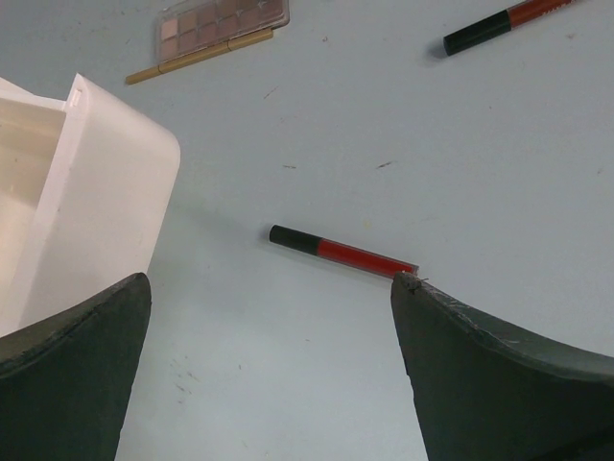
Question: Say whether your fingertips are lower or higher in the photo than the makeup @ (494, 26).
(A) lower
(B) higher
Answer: A

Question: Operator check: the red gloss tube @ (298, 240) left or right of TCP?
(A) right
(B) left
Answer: A

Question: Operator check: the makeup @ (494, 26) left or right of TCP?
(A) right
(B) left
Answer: A

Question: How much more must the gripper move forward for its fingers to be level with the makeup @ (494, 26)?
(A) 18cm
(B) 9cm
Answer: A

